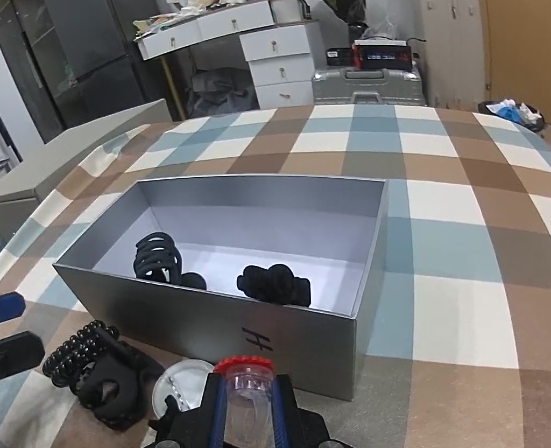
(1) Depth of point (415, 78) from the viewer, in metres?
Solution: 1.191 metres
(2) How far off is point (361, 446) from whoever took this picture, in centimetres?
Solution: 11.9 centimetres
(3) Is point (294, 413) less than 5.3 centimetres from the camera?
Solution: nope
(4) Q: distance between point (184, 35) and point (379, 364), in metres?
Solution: 1.876 metres
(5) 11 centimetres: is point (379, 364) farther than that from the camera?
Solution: yep
